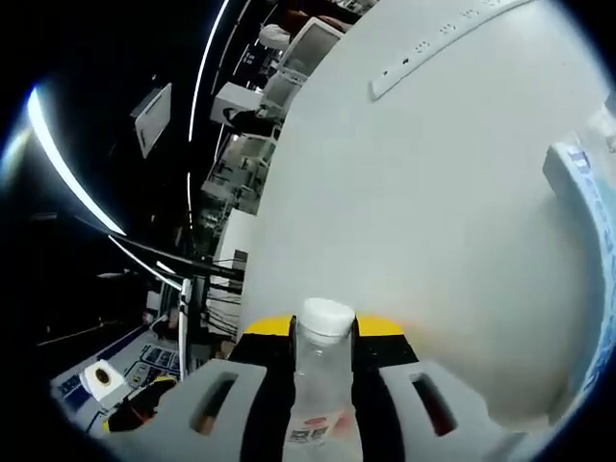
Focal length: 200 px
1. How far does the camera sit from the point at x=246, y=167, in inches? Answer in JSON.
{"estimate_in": 173.6}
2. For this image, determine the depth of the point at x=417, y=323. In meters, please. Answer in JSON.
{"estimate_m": 0.092}
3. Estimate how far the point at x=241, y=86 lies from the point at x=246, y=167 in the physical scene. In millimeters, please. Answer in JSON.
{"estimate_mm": 2323}
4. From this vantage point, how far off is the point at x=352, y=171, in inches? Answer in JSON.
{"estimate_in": 7.6}
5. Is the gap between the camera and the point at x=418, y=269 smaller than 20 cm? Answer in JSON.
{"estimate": true}
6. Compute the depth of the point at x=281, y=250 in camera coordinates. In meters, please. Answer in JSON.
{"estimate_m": 0.301}
